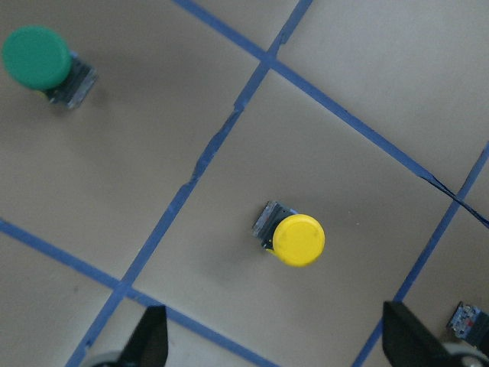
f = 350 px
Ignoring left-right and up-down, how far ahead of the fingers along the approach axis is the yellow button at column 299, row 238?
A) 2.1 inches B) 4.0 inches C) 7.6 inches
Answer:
B) 4.0 inches
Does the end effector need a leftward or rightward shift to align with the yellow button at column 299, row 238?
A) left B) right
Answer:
B) right
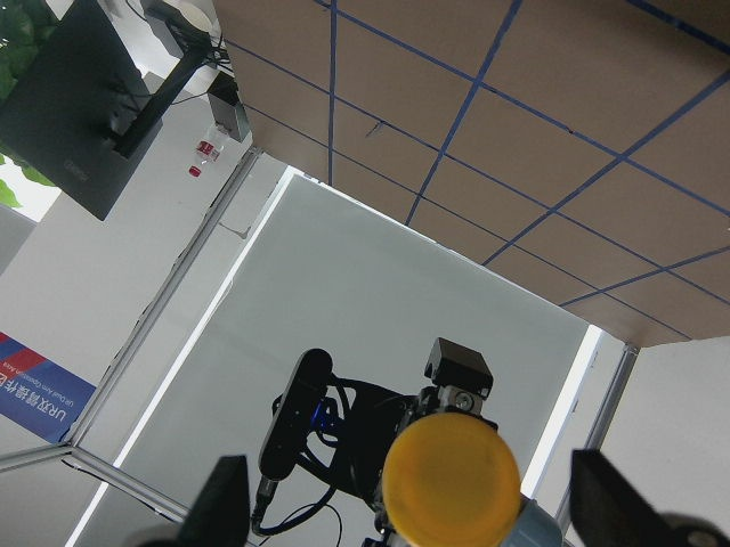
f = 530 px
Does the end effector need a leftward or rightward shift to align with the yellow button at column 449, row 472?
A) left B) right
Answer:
B) right
